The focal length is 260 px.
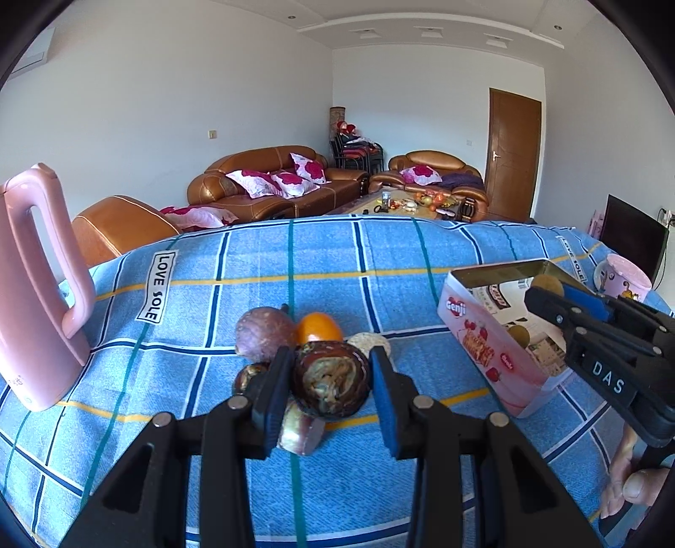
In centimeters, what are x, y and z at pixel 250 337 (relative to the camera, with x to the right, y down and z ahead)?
(-5.6, 3.5, 17.4)

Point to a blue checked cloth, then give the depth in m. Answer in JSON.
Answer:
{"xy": [295, 262], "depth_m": 0.274}

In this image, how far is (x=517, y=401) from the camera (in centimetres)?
13.9

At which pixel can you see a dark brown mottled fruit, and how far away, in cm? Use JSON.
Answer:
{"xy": [331, 379], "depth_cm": 9.8}

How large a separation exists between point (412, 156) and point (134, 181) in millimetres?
3457

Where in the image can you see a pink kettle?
[38, 296]

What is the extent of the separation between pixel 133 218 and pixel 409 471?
1091 millimetres

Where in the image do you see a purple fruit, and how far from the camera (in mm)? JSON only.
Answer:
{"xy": [263, 332], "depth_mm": 174}

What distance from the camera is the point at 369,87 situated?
3246mm

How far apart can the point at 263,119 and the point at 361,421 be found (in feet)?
10.751

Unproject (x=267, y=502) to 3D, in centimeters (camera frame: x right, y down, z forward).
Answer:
(-3.6, 12.2, 10.6)

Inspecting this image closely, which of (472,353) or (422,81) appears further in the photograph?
(422,81)

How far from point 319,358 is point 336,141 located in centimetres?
406.4

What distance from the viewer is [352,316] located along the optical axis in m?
0.246

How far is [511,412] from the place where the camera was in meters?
0.144

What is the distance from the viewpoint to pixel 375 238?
0.293m

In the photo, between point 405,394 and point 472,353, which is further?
point 472,353

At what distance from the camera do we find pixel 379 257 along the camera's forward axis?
0.928 feet

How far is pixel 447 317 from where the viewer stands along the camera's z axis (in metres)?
0.231

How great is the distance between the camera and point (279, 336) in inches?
6.96
